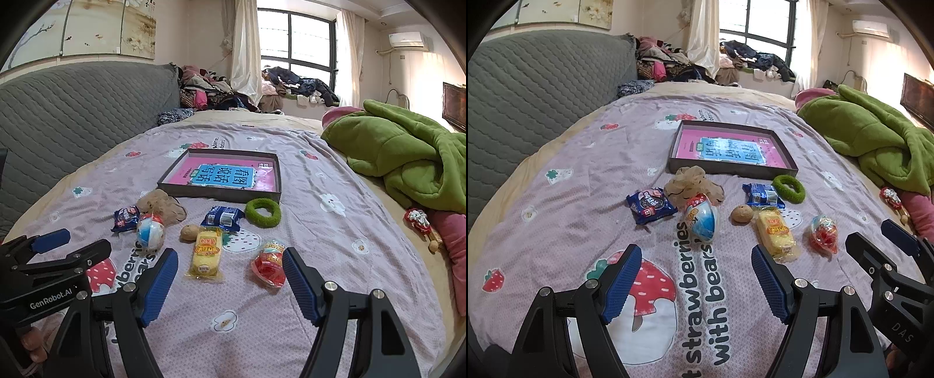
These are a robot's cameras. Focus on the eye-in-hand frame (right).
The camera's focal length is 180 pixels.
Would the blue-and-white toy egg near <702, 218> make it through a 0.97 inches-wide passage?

No

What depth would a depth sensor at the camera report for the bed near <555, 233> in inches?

8.9 inches

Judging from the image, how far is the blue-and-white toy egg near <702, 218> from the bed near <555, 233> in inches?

9.6 inches

